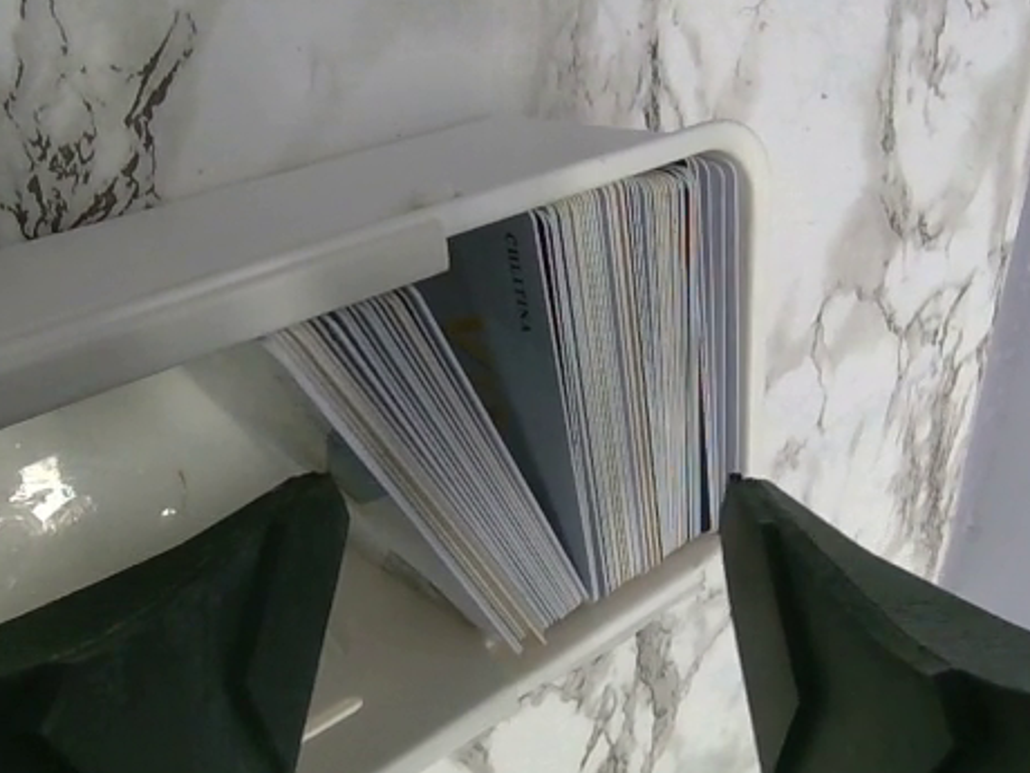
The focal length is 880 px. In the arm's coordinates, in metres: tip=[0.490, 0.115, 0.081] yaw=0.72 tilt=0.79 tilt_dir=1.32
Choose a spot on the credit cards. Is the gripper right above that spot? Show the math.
Credit cards: at (574, 366)
Where the gripper would land: (511, 485)
Error right in the image ≈ 0.011 m
Error up in the image ≈ 0.020 m
Image right, in the arm's axes = (cos(yaw), sin(yaw)) = (cos(0.72), sin(0.72)) = (0.752, 0.659)
Image up, in the arm's axes = (-sin(yaw), cos(yaw)) = (-0.659, 0.752)
Move = error right * image right + error up * image up = 0.011 * (0.752, 0.659) + 0.020 * (-0.659, 0.752) = (-0.005, 0.022) m
New position = tip + move = (0.490, 0.115) + (-0.005, 0.022) = (0.485, 0.137) m
Length of the move = sqrt((-0.005)^2 + 0.022^2) = 0.023 m
Lined up (within 0.02 m)? 0.023 >= 0.02, so no
